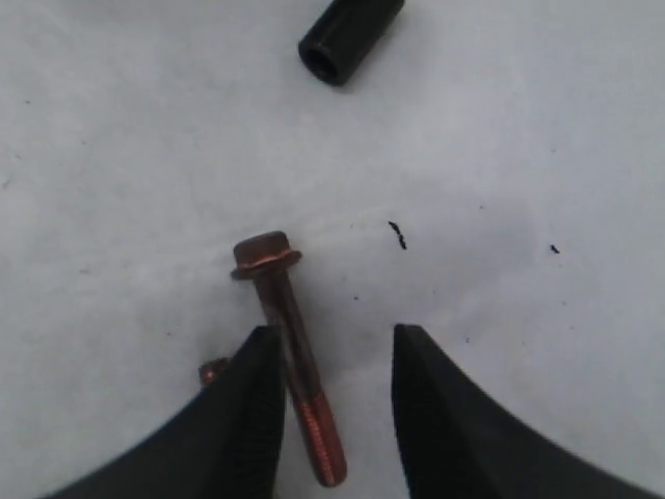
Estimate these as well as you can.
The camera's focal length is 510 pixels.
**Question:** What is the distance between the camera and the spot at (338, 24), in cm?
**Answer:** 14.9 cm, roughly.

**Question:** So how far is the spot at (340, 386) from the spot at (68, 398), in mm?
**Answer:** 75 mm or so.

